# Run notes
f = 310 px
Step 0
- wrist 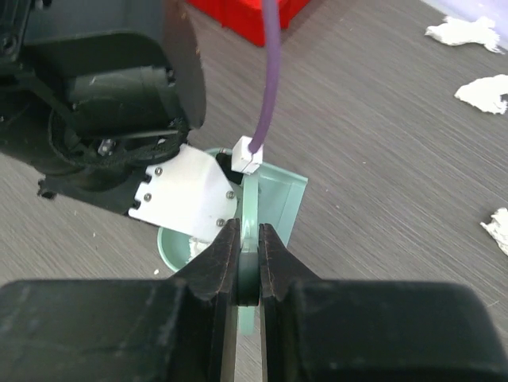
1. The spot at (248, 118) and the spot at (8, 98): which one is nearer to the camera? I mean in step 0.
spot at (8, 98)
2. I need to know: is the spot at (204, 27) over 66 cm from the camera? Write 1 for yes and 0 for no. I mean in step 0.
0
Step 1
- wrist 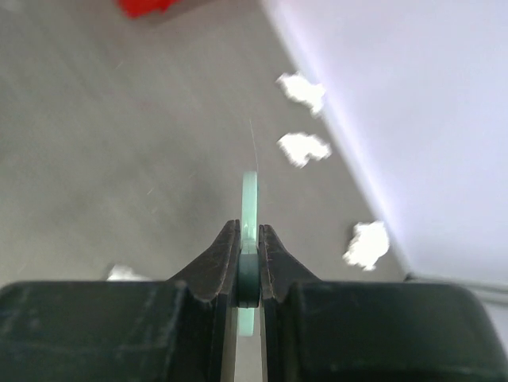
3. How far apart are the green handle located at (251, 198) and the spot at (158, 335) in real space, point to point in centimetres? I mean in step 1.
9.3
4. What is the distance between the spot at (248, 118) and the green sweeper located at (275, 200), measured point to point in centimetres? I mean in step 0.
11.3
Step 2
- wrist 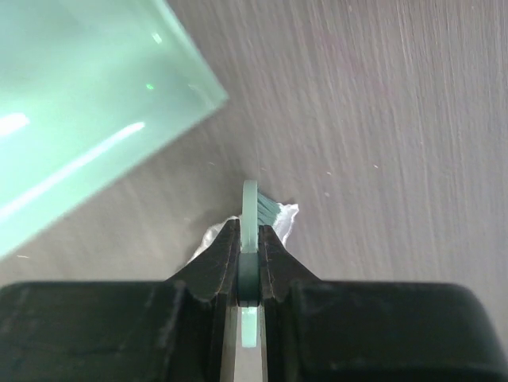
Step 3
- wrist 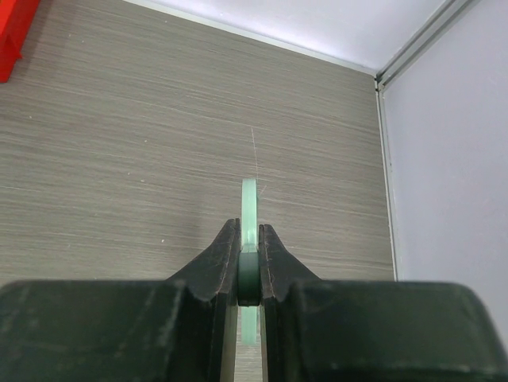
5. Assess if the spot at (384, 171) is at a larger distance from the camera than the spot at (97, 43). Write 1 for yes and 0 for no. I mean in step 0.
1
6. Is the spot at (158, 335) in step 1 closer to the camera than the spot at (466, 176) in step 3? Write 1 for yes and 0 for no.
1
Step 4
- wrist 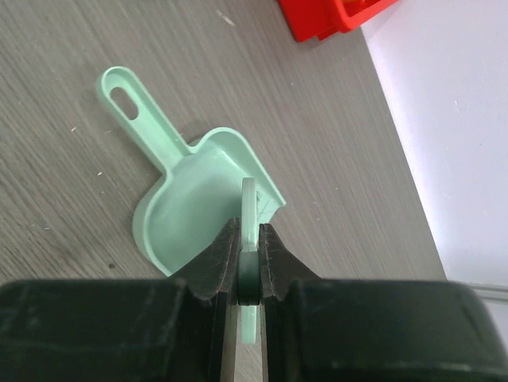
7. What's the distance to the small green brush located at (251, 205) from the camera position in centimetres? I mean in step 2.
12.4
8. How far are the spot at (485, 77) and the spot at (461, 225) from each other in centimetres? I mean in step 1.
25.5
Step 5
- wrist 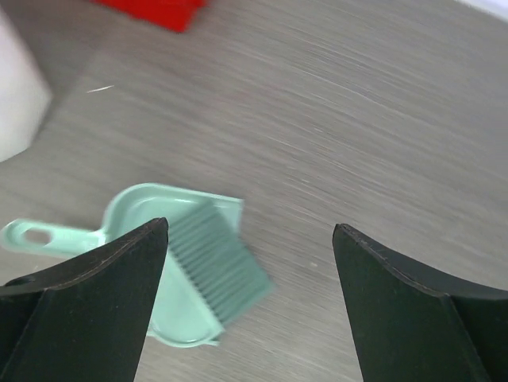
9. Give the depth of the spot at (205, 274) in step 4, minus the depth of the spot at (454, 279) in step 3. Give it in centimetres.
-36.9
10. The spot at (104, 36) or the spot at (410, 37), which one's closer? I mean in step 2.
spot at (104, 36)
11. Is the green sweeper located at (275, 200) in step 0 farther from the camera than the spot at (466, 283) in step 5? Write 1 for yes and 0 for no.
1
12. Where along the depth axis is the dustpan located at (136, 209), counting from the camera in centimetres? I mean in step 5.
32.4
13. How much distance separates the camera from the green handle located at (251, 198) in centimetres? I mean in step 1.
12.6
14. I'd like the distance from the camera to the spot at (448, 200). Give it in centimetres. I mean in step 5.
35.1
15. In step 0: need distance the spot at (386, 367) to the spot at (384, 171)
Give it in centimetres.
35.7
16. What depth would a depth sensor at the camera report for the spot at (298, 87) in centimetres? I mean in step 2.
28.3
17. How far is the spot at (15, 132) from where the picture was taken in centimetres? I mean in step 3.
41.2
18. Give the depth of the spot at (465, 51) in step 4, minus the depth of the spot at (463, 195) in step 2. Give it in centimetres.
13.5
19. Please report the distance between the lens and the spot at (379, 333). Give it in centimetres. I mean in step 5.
9.5
